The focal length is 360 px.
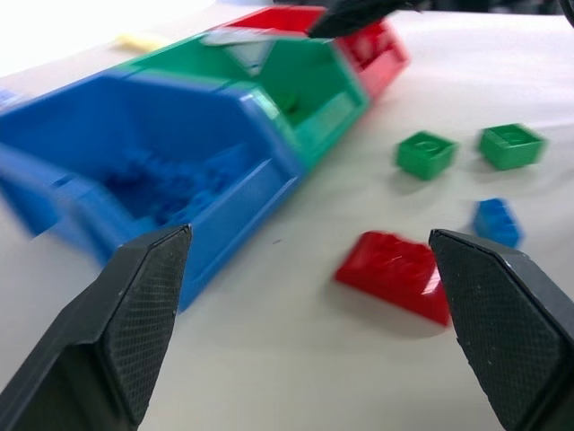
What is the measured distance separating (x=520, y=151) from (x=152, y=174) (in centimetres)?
26.9

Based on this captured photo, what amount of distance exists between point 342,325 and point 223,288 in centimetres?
6.5

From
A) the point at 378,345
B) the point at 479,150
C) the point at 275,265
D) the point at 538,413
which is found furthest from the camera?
the point at 479,150

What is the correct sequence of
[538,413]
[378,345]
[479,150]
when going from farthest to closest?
[479,150] > [378,345] > [538,413]

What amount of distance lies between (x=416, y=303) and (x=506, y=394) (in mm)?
104

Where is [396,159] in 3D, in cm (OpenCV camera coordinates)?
(8.4, -4.4, 26.9)

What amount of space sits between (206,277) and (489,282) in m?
0.13

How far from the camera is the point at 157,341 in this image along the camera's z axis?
7.5cm

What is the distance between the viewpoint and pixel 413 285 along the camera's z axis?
0.557 ft

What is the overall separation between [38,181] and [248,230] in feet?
0.34

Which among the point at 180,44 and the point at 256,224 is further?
the point at 180,44

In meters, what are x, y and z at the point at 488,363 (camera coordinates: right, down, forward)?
(0.042, 0.031, 0.073)

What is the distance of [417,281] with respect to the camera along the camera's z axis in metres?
0.17

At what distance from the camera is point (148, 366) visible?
0.07 meters

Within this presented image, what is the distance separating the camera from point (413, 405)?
11.7cm

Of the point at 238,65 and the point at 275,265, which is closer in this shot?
the point at 275,265

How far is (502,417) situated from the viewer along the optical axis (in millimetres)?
68

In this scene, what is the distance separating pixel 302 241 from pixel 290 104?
0.552 ft

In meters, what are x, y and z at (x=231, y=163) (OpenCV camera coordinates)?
(-0.034, -0.033, 0.223)

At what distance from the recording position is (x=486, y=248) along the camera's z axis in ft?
0.26

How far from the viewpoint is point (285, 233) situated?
0.715 ft

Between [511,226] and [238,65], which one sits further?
[238,65]

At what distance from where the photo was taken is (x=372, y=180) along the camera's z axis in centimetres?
25.9
